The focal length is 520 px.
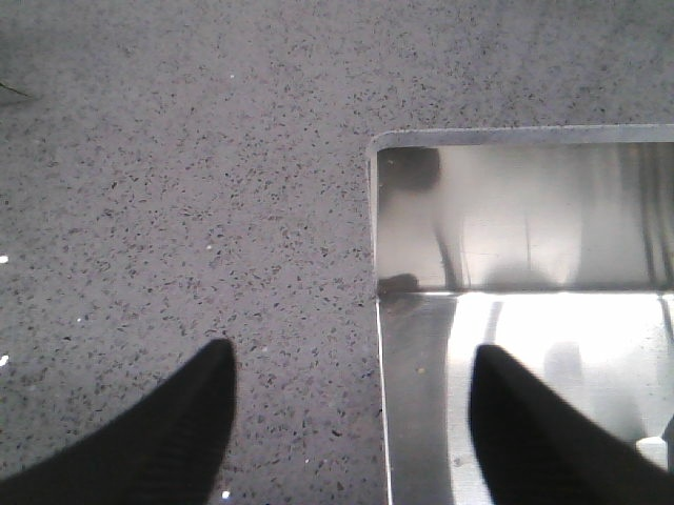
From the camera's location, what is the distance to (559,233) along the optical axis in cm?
45.6

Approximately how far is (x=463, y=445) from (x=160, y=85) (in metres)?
0.364

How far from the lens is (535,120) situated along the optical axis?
31.8cm

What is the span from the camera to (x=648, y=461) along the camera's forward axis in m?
0.079

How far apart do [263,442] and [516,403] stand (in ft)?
0.484

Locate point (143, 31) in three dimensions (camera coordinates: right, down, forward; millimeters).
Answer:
(-128, -142, 364)

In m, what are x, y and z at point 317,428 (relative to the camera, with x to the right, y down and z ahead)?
(-0.004, 0.083, 0.221)

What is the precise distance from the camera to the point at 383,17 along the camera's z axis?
37.4 centimetres

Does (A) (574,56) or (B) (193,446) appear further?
(A) (574,56)

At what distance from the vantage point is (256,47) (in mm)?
355

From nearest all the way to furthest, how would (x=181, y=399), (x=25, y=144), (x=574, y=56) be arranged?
(x=181, y=399), (x=25, y=144), (x=574, y=56)

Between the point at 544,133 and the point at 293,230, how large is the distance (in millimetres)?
164

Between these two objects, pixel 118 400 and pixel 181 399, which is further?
pixel 118 400

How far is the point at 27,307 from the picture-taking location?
0.821 ft

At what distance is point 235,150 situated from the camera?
0.998ft

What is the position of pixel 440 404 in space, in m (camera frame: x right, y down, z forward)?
(0.099, 0.149, 0.451)

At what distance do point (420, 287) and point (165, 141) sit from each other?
1.081ft

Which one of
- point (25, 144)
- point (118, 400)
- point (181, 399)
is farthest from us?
point (25, 144)

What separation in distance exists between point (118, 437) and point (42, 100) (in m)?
0.306

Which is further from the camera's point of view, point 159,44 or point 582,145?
point 159,44

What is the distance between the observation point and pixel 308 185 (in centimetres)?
29.1

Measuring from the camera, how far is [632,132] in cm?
31.3

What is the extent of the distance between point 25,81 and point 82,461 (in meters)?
0.332
